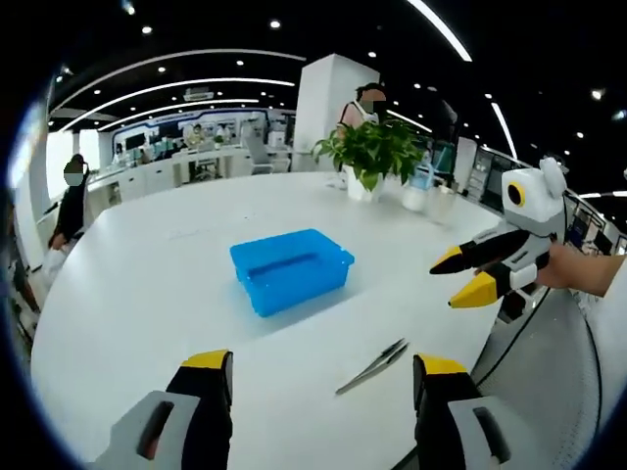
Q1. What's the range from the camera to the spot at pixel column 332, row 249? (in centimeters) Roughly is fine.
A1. roughly 37 centimeters

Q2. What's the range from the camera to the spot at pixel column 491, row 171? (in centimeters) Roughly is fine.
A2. roughly 413 centimeters

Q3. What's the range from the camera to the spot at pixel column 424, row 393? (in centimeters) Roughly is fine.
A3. roughly 7 centimeters

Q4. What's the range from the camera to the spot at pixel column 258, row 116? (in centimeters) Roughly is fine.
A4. roughly 412 centimeters

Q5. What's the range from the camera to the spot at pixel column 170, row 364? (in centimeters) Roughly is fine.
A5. roughly 18 centimeters

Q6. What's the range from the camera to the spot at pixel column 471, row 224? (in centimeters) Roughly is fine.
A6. roughly 78 centimeters

